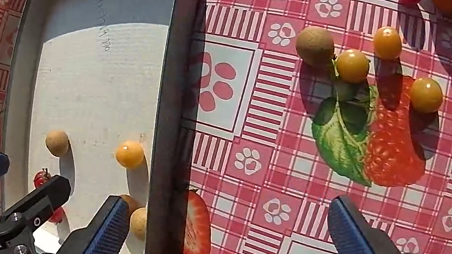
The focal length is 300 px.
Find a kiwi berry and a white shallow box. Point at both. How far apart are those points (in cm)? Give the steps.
Kiwi berry: at (315, 45), depth ≈ 17.5 cm
White shallow box: at (177, 61), depth ≈ 20.9 cm
Offset across the image ≈ 9.0 cm
Depth offset = 20.9 - 17.5 = 3.4 cm
Straight-line distance = sqrt(offset across the image^2 + depth offset^2) = sqrt(9.0^2 + 3.4^2) = 9.6 cm
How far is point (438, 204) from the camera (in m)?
0.160
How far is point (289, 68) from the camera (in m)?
0.203
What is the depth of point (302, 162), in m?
0.195
